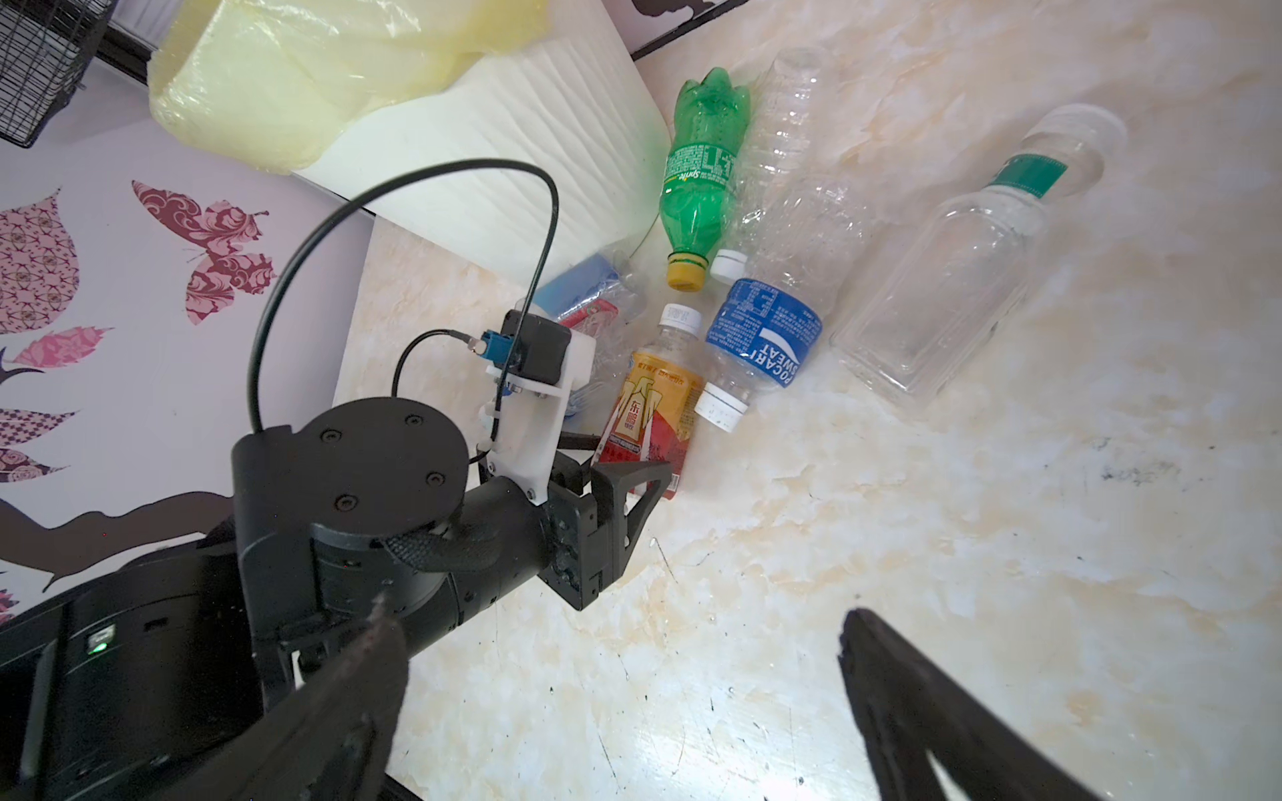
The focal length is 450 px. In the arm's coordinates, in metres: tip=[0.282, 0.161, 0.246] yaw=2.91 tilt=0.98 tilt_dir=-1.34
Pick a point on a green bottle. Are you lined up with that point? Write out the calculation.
Green bottle: at (700, 174)
Where the gripper would land if it went straight down: (830, 589)
Error right in the picture ≈ -0.034 m
Error up in the picture ≈ 0.269 m
Picture right, in the arm's axes = (cos(yaw), sin(yaw)) = (cos(2.91), sin(2.91)) = (-0.973, 0.230)
Picture up, in the arm's axes = (-sin(yaw), cos(yaw)) = (-0.230, -0.973)
Move = error right × picture right + error up × picture up = -0.034 × (-0.973, 0.230) + 0.269 × (-0.230, -0.973) = (-0.029, -0.270) m
Target = tip + move = (0.282, 0.161) + (-0.029, -0.270) = (0.253, -0.109) m
Length of the move = √((-0.029)² + (-0.270)²) = 0.272 m
Lined up (within 0.02 m)? 0.272 ≥ 0.02, so no
